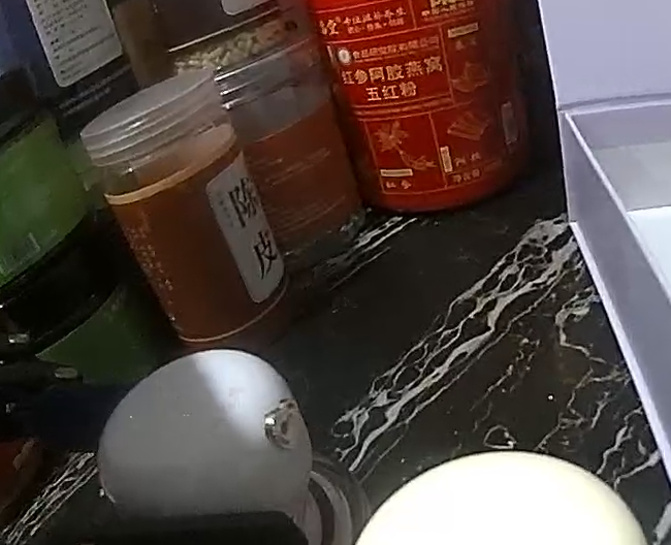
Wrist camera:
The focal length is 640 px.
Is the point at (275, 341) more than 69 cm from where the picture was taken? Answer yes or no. No.
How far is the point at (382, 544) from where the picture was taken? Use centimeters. 10.3 cm.
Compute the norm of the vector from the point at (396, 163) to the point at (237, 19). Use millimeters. 111 mm.
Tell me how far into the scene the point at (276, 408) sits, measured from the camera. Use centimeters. 13.4 cm.
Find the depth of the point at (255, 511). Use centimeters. 12.2 cm.
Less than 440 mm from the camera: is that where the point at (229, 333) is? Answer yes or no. Yes.
